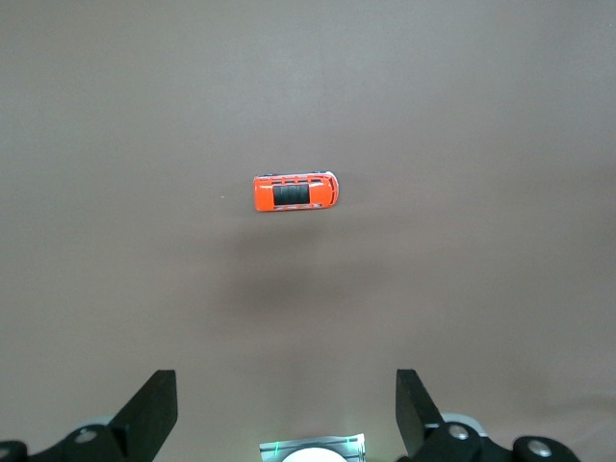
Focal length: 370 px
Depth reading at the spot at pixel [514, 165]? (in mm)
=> 566
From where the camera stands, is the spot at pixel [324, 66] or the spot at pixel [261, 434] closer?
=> spot at pixel [324, 66]
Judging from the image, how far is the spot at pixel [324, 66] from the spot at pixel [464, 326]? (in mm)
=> 475
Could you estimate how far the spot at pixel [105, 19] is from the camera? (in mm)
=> 506
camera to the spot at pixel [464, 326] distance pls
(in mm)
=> 633
